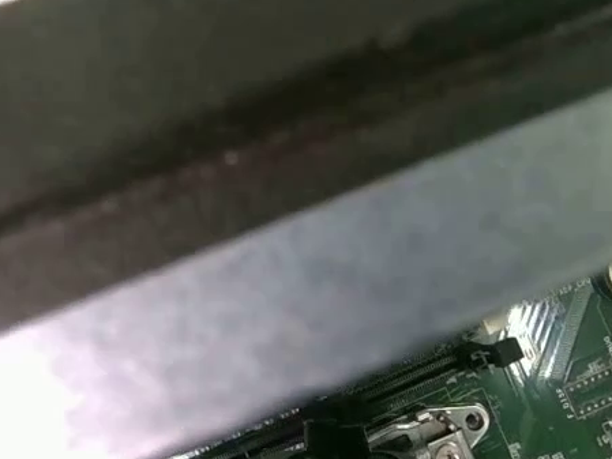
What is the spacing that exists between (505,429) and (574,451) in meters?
0.02

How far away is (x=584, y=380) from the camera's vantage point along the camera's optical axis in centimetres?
17.1

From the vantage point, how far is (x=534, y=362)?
6.76 inches

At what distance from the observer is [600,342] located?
0.17 m

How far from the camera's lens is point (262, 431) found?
16.4 cm

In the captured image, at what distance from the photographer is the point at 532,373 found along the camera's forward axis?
0.17 meters

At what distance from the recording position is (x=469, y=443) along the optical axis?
0.545ft

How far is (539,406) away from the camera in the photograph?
0.558 ft

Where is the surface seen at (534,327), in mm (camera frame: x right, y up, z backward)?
(73, -31, -173)

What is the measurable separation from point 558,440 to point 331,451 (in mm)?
92

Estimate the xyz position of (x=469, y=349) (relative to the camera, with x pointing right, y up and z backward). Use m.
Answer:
(0.051, -0.038, -0.170)

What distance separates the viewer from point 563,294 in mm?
174

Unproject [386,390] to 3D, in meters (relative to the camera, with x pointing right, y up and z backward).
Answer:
(0.025, -0.050, -0.167)

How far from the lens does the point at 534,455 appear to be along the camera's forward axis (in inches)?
6.62
